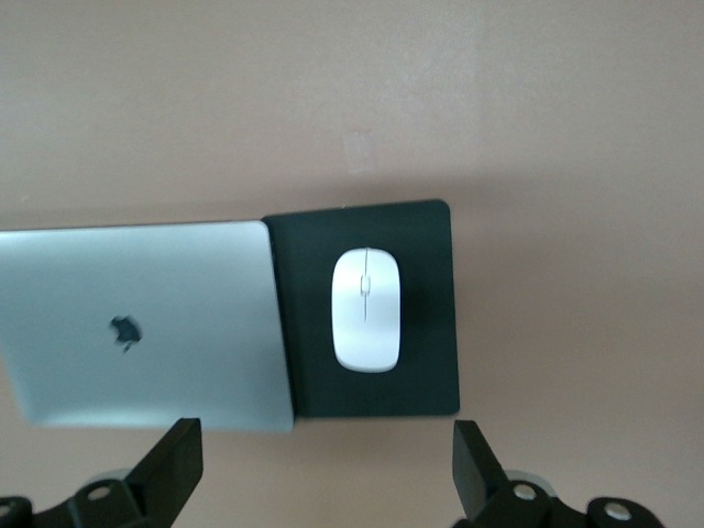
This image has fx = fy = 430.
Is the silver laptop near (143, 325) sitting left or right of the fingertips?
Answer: left
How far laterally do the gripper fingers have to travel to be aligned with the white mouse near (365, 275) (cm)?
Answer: right 1.9 cm
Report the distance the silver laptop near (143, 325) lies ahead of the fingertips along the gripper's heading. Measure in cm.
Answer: 23.2 cm
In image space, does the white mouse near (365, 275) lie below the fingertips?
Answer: no
